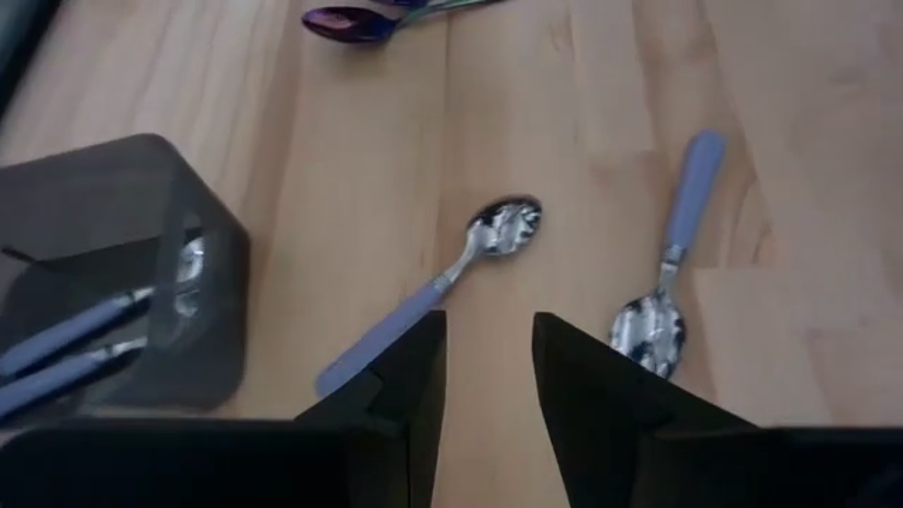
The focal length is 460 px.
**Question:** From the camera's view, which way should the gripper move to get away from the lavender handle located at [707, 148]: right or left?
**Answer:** Left.

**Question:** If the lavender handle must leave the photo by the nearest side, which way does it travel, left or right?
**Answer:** Right.

